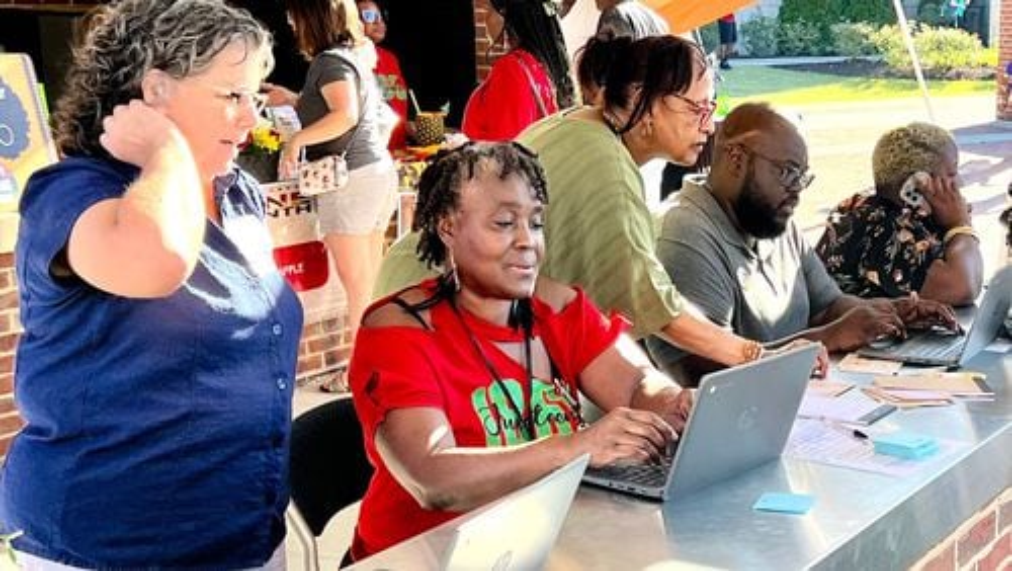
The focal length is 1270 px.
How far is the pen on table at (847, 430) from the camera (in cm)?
194.0
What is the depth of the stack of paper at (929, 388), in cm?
220.5
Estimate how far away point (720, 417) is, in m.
1.660
